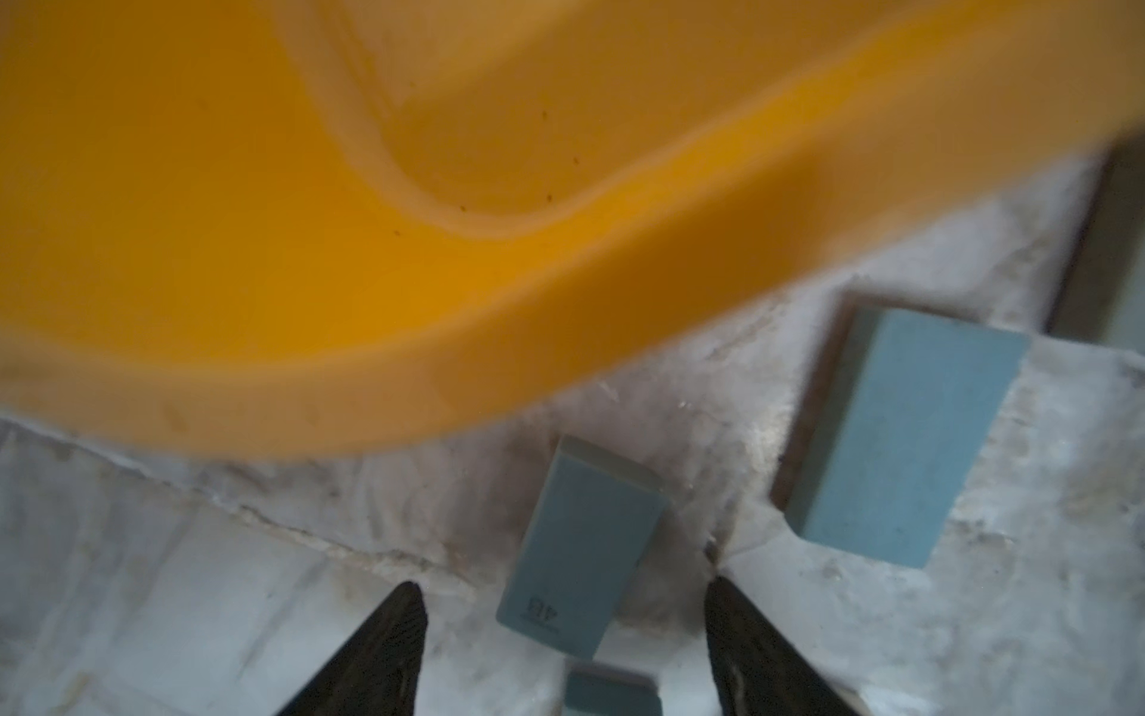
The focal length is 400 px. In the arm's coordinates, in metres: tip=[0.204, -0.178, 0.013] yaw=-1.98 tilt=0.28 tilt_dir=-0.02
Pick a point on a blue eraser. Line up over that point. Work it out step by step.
Blue eraser: at (594, 694)
Where the gripper would land: (566, 600)
Offset right in the picture ≈ 0.006 m
Offset up in the picture ≈ -0.025 m
Picture right, in the arm's axes = (cos(yaw), sin(yaw)) = (cos(-1.98), sin(-1.98)) = (-0.398, -0.917)
Picture up, in the arm's axes = (-sin(yaw), cos(yaw)) = (0.917, -0.398)
Move = offset right × picture right + offset up × picture up = 0.006 × (-0.398, -0.917) + (-0.025) × (0.917, -0.398) = (-0.025, 0.004) m
New position = tip + move = (0.204, -0.178) + (-0.025, 0.004) = (0.179, -0.174) m
Length of the move = √((-0.025)² + 0.004²) = 0.025 m
Already lined up (within 0.02 m)? 0.025 ≥ 0.02, so no
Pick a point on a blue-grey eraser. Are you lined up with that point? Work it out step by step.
Blue-grey eraser: at (924, 374)
Where the gripper would land: (566, 600)
Offset right in the picture ≈ 0.064 m
Offset up in the picture ≈ 0.054 m
Picture right, in the arm's axes = (cos(yaw), sin(yaw)) = (cos(-1.98), sin(-1.98)) = (-0.398, -0.917)
Picture up, in the arm's axes = (-sin(yaw), cos(yaw)) = (0.917, -0.398)
Move = offset right × picture right + offset up × picture up = 0.064 × (-0.398, -0.917) + 0.054 × (0.917, -0.398) = (0.024, -0.080) m
New position = tip + move = (0.204, -0.178) + (0.024, -0.080) = (0.228, -0.258) m
Length of the move = √(0.024² + (-0.080)²) = 0.084 m
Lined up (within 0.02 m)? 0.084 ≥ 0.02, so no
